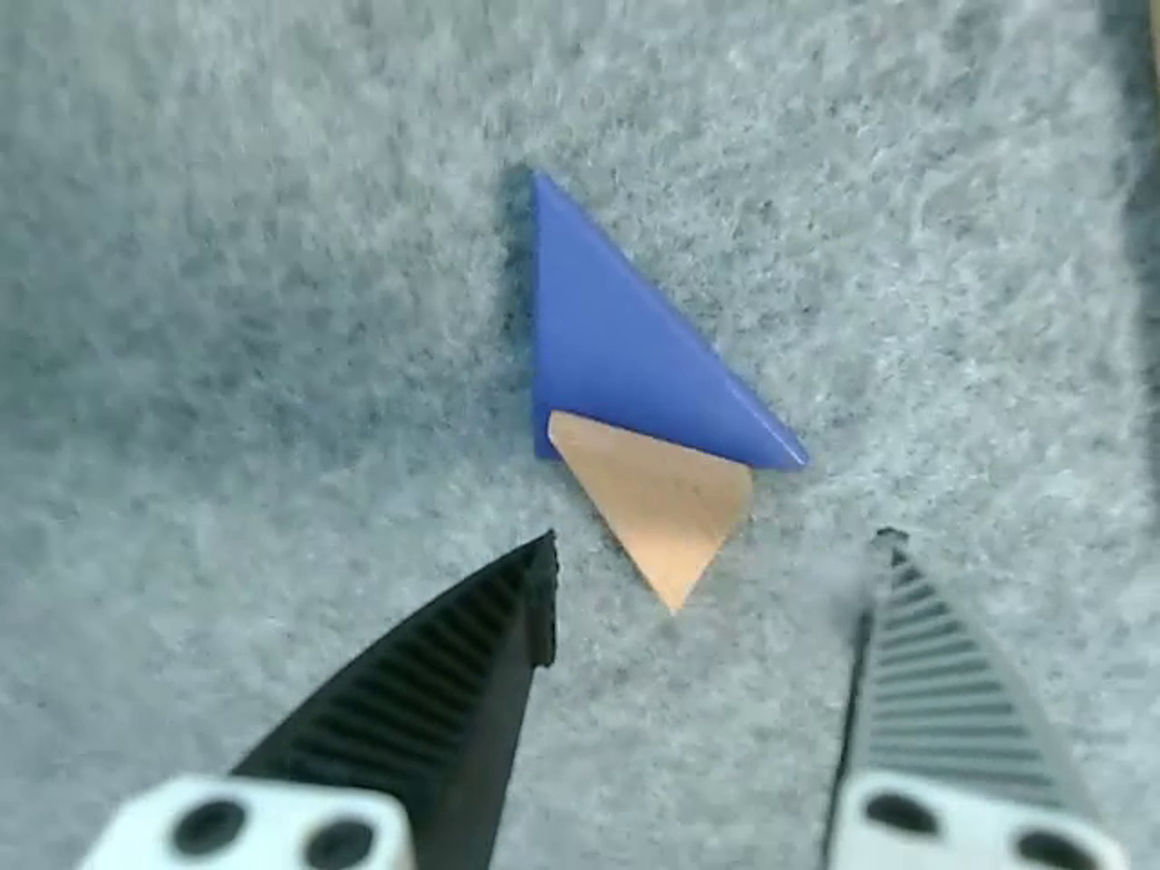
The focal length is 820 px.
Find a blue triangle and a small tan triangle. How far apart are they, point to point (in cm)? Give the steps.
Blue triangle: at (622, 361), depth ~ 13.8 cm
Small tan triangle: at (671, 499), depth ~ 14.5 cm
Gap across the image ~ 2.5 cm
Depth gap = 14.5 - 13.8 = 0.7 cm
Total distance = sqrt(gap across the image**2 + depth gap**2) = sqrt(2.5**2 + 0.7**2) = 2.6 cm
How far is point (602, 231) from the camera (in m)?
0.135
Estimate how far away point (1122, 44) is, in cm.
12.0
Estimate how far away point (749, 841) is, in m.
0.178
